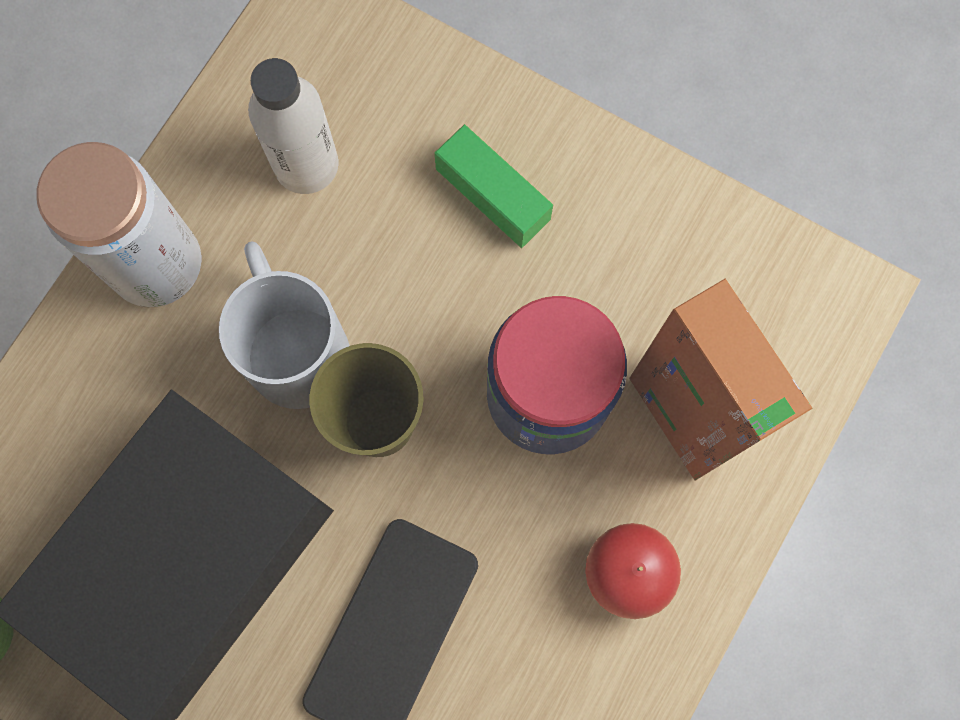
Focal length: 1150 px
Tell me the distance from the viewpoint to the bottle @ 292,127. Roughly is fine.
76 cm
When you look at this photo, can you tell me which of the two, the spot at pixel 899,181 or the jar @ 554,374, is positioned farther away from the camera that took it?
the spot at pixel 899,181
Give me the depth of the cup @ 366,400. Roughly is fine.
82 cm
